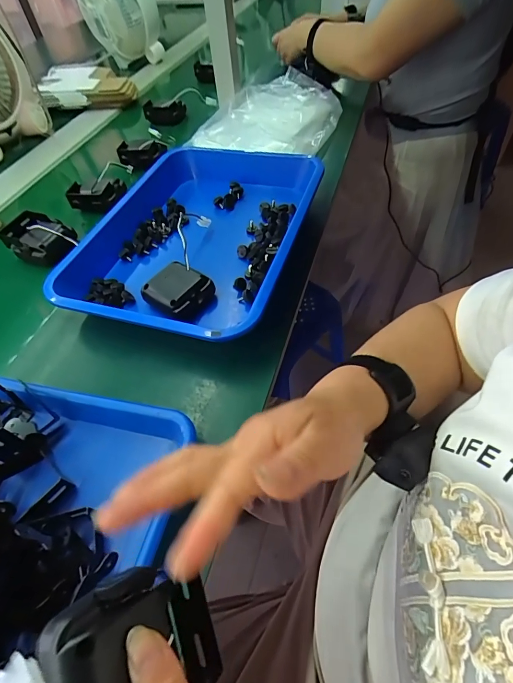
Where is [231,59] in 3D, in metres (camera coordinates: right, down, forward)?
(-0.052, -0.590, 0.759)

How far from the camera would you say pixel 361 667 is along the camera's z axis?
305 mm

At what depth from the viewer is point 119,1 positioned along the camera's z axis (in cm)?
98.3

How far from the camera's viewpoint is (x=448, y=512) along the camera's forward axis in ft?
0.732

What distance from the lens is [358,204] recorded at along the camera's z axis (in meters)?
1.017

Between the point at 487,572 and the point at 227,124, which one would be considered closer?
the point at 487,572

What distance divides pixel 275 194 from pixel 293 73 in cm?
38.4

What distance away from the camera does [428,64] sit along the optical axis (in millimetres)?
746

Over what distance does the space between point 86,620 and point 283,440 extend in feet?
0.398

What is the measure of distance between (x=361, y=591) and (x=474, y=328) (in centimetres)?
26.0

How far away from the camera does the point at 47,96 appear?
0.848m

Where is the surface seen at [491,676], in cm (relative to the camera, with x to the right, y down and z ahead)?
(11.0, 15.7, 17.1)

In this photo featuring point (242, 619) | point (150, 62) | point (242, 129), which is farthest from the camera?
point (150, 62)

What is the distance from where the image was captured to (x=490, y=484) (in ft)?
0.714

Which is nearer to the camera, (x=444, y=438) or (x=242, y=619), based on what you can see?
(x=444, y=438)

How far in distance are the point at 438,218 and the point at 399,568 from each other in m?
0.965

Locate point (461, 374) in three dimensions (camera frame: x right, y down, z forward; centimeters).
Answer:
(19.8, 3.2, 35.2)

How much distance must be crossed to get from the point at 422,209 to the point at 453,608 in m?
0.967

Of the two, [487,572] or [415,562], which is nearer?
[487,572]

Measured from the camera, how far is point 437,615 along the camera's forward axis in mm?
205

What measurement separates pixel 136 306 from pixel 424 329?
330 millimetres

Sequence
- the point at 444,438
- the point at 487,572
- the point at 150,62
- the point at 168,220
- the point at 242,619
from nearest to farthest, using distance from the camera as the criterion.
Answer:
the point at 487,572 < the point at 444,438 < the point at 242,619 < the point at 168,220 < the point at 150,62

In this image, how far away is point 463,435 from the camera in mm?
249
